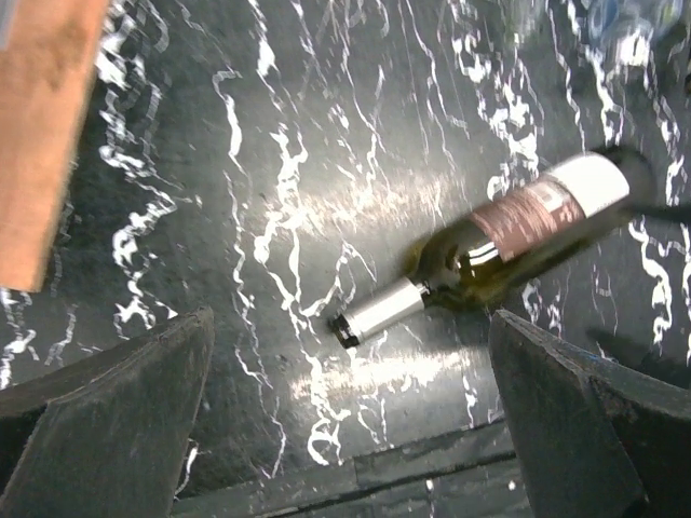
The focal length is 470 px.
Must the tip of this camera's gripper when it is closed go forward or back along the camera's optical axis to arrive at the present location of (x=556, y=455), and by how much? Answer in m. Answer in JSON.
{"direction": "back", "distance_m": 0.049}

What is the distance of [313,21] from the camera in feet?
1.33

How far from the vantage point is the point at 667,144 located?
45.7cm

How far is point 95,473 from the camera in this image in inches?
3.26

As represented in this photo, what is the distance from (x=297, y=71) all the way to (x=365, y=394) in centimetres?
28.1

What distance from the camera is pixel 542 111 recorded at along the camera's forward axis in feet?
1.43

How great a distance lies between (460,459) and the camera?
0.41 metres

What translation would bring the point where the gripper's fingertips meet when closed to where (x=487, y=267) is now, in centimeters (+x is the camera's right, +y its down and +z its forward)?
(10.5, -1.3, 19.7)

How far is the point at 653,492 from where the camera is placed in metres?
0.07

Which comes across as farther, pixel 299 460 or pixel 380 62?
pixel 380 62

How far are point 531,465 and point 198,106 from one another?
1.193 ft

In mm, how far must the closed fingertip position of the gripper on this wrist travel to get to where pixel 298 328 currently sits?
245

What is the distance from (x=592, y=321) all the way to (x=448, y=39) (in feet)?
0.96

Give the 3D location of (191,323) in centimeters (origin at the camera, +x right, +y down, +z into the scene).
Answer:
(-4.3, 1.8, 13.2)

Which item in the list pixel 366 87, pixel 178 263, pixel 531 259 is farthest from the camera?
pixel 366 87

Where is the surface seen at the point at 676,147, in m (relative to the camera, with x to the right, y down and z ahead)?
(0.334, -0.113, 0.459)

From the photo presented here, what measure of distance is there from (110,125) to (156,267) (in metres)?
0.12

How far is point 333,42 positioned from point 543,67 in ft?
0.66

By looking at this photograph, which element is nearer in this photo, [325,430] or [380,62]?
[325,430]

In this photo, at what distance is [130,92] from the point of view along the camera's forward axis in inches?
14.83

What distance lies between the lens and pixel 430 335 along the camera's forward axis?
0.41 meters

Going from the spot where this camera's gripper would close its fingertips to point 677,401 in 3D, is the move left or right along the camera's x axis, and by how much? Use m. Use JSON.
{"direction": "right", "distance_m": 0.054}

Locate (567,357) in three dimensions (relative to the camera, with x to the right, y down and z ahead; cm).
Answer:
(4.8, 2.1, 9.9)

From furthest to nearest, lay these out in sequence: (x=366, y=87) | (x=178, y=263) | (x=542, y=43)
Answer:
(x=542, y=43), (x=366, y=87), (x=178, y=263)

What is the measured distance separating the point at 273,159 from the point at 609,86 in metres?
0.34

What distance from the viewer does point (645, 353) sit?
44.0cm
